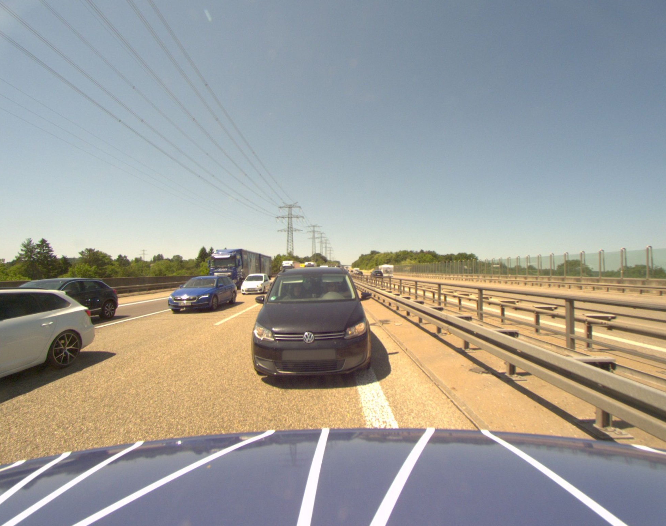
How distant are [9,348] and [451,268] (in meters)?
63.8

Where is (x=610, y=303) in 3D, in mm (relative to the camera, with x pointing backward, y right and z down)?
(-17831, 15580, 2267)

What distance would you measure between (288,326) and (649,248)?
31.2 metres

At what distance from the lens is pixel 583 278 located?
29.7 metres

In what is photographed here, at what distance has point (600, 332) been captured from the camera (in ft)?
16.7

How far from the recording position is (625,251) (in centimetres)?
2571

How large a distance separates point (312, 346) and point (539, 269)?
39.5 m

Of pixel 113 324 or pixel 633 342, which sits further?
pixel 113 324

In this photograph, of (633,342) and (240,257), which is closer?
(633,342)

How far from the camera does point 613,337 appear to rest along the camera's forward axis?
4.83 m

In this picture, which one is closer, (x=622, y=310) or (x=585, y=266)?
(x=622, y=310)

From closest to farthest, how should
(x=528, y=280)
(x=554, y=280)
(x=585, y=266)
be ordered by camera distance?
(x=585, y=266)
(x=554, y=280)
(x=528, y=280)

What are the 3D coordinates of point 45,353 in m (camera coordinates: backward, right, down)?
(-4.77, -4.58, 1.43)

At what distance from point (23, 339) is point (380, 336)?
6696mm

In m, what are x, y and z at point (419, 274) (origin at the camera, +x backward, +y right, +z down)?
(-78.88, 21.52, 2.97)

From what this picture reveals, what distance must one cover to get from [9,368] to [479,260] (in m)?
53.3

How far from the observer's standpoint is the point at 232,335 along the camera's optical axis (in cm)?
830

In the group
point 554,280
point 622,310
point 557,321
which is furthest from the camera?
point 554,280

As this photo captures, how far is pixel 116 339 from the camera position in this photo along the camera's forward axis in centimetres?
806

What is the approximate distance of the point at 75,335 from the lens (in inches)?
212

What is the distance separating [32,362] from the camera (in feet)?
14.9

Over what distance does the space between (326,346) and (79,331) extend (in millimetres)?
4870

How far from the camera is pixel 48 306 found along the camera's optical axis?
5.17 meters
